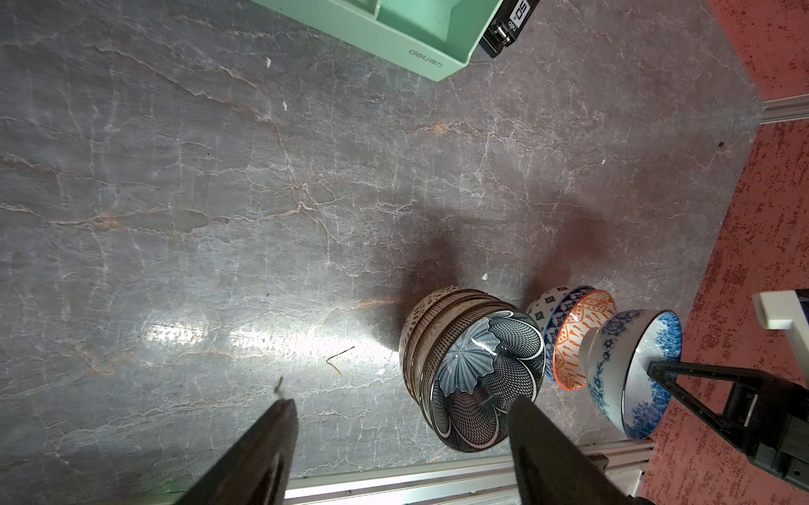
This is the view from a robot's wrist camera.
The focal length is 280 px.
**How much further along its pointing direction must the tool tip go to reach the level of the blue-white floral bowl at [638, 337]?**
0.120 m

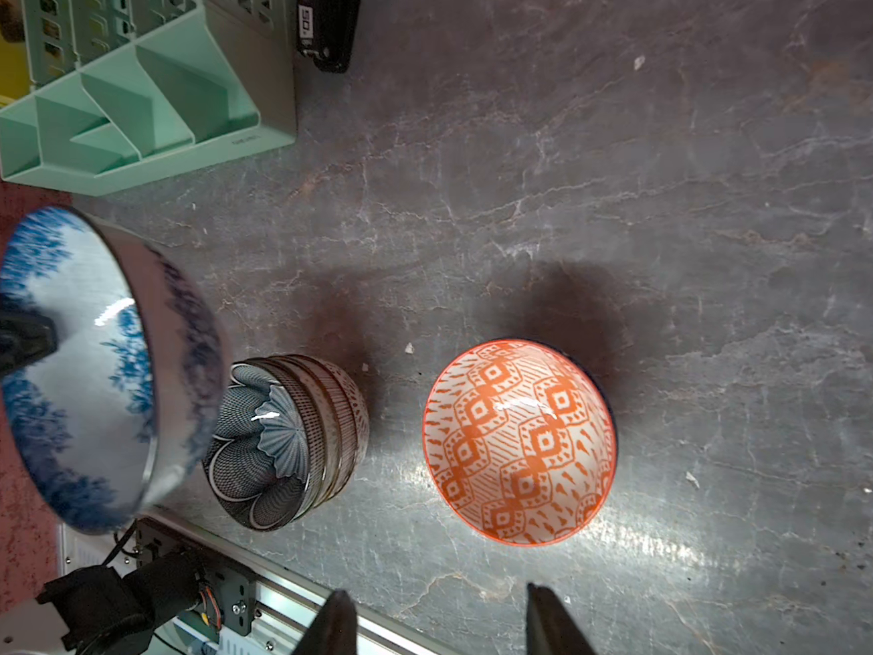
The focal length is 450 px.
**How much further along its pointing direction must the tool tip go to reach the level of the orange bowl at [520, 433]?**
0.200 m

